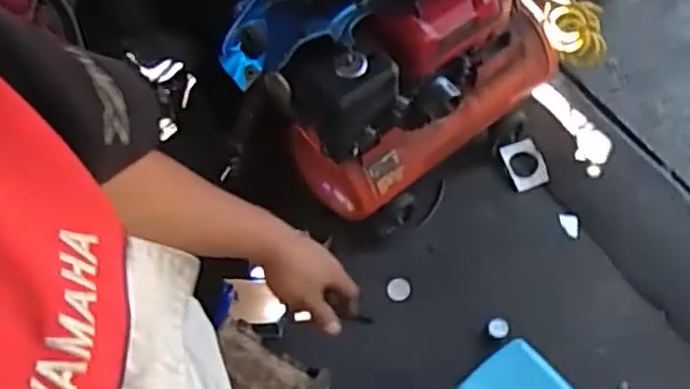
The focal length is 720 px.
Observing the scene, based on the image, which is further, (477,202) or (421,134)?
(477,202)

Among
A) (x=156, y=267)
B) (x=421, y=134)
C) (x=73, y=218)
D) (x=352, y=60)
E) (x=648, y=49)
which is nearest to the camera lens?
(x=73, y=218)

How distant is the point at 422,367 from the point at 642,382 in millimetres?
484

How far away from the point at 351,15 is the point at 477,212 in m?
0.779

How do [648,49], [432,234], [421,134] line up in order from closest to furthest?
1. [421,134]
2. [432,234]
3. [648,49]

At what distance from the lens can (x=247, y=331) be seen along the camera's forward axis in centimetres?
138.6

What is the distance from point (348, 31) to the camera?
107.8 cm

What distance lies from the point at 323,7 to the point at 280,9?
2.65 inches

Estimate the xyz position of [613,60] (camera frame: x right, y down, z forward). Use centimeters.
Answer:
(72.3, -36.2, 192.7)

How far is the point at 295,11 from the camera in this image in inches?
43.05

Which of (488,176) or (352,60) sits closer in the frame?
(352,60)

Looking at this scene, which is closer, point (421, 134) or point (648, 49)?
point (421, 134)

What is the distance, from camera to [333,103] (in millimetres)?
1027

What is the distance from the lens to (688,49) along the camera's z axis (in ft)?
6.398

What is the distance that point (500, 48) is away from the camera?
60.44 inches

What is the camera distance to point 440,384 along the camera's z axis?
62.89 inches

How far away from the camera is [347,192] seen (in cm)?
155.3

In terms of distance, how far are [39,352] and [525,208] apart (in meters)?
1.617

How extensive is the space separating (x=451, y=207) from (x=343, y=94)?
772 millimetres

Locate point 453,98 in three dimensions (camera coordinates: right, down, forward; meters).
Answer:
(0.190, -0.168, 1.249)

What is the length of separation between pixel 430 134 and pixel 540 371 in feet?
1.807

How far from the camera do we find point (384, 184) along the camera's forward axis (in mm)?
1490

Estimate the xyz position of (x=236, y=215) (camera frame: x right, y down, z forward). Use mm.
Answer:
(-98, 19, 644)
